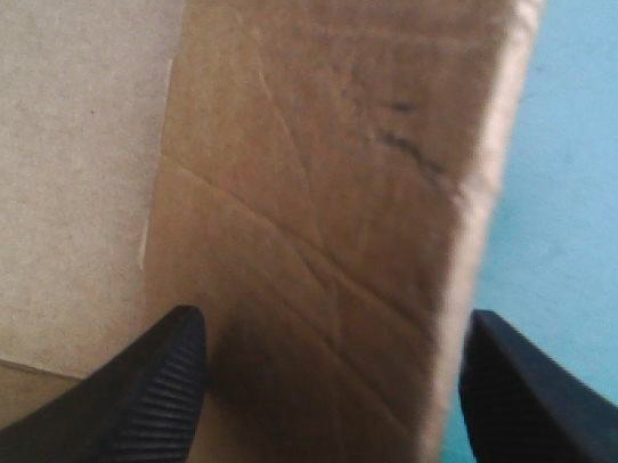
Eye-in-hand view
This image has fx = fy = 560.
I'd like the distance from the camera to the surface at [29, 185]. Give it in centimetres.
18.6 centimetres.
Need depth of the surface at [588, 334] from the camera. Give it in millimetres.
186 millimetres.
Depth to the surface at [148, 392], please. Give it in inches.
3.6 inches.
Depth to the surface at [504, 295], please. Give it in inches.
7.3 inches.
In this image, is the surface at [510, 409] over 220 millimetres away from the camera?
No.
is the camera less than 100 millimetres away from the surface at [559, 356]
No.
